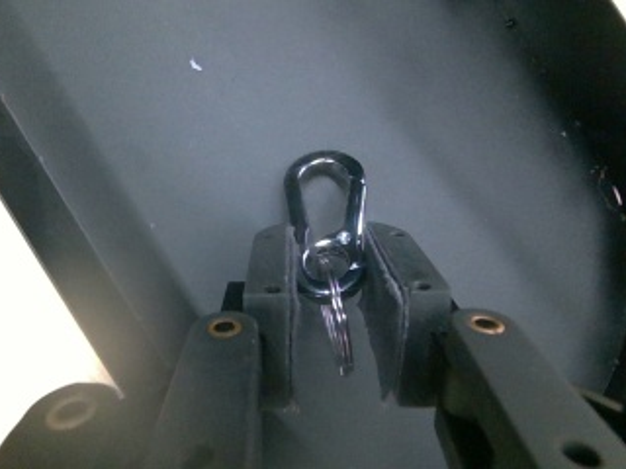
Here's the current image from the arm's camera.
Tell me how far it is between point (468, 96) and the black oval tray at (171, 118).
around 0.093 m
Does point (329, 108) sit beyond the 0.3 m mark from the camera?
no
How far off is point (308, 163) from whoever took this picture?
around 0.123 m
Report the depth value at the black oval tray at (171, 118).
around 0.127 m
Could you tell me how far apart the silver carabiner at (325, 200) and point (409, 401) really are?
around 0.055 m
